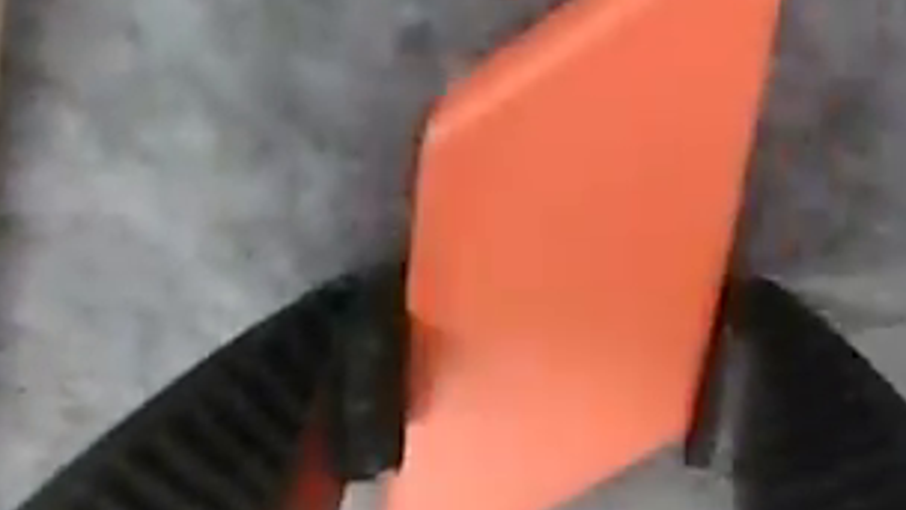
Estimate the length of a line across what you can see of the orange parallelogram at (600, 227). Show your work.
Actual size ≈ 2.8 cm
Edges: (414, 189), (732, 255)
Size in the image = sqrt((732 - 414)^2 + (255 - 189)^2) = 325 px
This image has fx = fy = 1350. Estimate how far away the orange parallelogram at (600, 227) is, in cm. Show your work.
Depth = focal length * actual size / size in the image = 1350 * 2.8 / 325 = 11.6 cm
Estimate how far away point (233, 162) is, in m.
0.124
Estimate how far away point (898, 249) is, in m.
0.124
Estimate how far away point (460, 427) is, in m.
0.123
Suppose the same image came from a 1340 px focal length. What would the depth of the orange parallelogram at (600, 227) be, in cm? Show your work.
Depth = focal length * actual size / size in the image = 1340 * 2.8 / 325 = 11.5 cm
